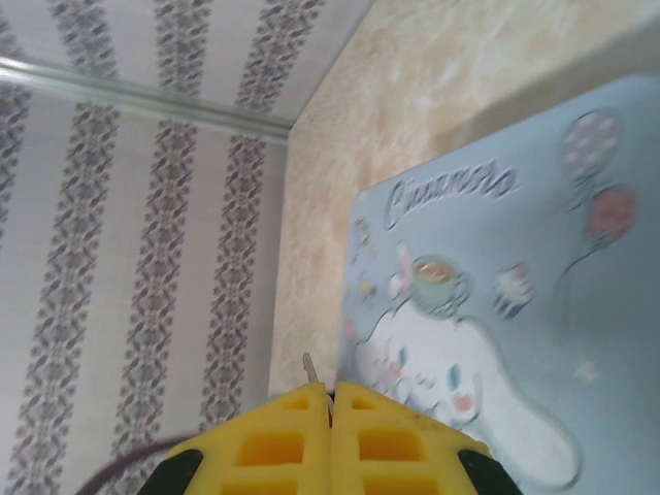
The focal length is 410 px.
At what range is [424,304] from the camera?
161mm

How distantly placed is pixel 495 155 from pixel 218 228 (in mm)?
685

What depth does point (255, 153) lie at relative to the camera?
0.811m

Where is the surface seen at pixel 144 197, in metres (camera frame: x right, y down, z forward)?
(-0.333, -0.098, 0.725)

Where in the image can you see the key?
(307,367)

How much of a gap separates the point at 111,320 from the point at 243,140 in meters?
0.409

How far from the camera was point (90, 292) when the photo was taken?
0.672 m

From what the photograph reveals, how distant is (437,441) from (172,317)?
71.9 centimetres

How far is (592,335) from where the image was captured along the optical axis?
97mm

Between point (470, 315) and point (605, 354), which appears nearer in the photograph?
point (605, 354)

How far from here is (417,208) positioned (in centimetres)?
17.4

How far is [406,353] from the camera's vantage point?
0.554 ft

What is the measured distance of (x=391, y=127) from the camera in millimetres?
373

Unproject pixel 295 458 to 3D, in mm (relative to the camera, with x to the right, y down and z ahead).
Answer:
(-6, 37, 72)

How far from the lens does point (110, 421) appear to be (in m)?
0.659

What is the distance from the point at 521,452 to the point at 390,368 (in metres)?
0.075

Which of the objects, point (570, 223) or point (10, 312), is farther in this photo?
point (10, 312)

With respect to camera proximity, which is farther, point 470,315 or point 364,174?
point 364,174
